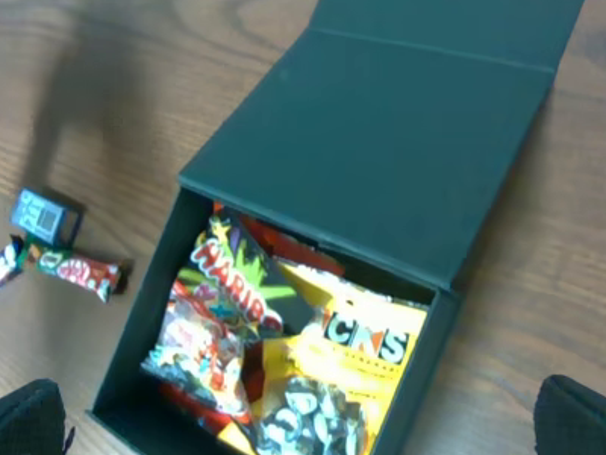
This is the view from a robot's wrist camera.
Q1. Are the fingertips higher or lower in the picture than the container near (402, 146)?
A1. Lower.

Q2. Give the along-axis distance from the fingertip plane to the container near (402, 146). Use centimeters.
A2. Roughly 24 centimeters.

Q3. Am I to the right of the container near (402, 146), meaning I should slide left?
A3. no

